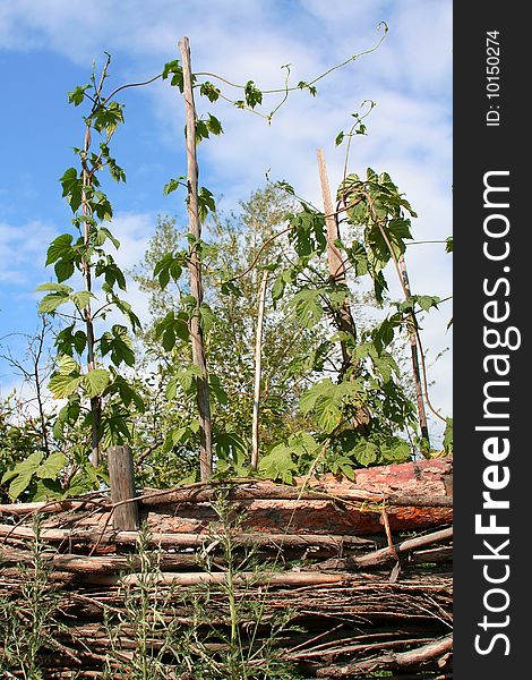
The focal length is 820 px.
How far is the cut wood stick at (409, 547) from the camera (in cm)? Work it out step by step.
Edges: (354, 564), (453, 530)
Real size: about 35.6 cm
Apparent size = sqrt((453 - 354)^2 + (564 - 530)^2) = 105 px
Distance = focal length * real size / apparent size = 820 * 35.6 / 105 = 278.0 cm
